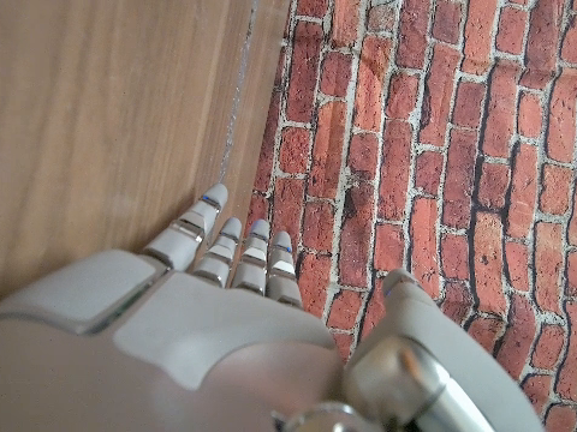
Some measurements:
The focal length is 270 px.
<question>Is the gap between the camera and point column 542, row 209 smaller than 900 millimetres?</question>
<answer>Yes</answer>
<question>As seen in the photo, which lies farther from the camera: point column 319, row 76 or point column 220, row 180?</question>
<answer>point column 319, row 76</answer>
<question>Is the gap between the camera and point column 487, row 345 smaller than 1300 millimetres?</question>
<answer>Yes</answer>
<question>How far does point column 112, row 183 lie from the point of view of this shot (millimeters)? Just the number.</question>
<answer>103</answer>
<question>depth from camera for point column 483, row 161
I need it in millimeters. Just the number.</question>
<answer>550</answer>
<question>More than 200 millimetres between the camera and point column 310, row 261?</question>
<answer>Yes</answer>
